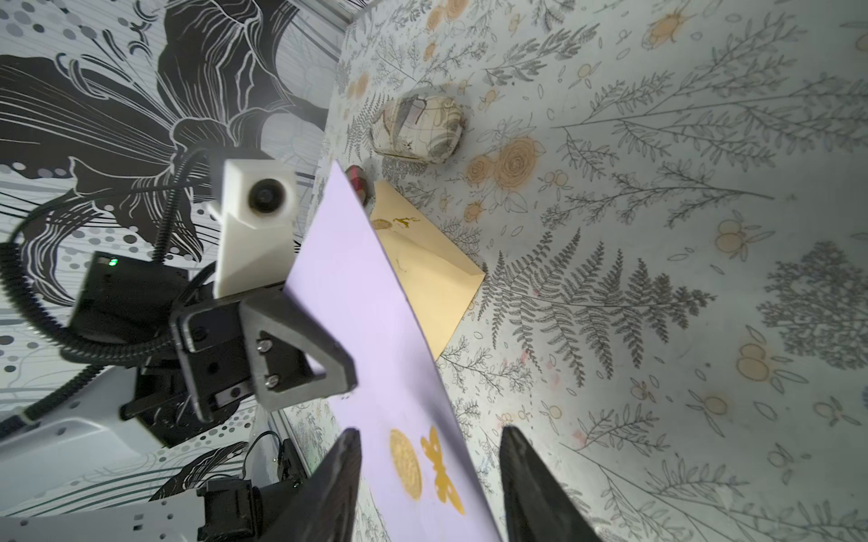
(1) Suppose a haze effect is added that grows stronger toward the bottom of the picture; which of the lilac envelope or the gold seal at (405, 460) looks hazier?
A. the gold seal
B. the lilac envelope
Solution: A
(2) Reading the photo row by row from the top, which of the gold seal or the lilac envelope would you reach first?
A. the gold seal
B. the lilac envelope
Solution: B
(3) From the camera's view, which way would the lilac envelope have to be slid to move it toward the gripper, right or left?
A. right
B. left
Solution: A
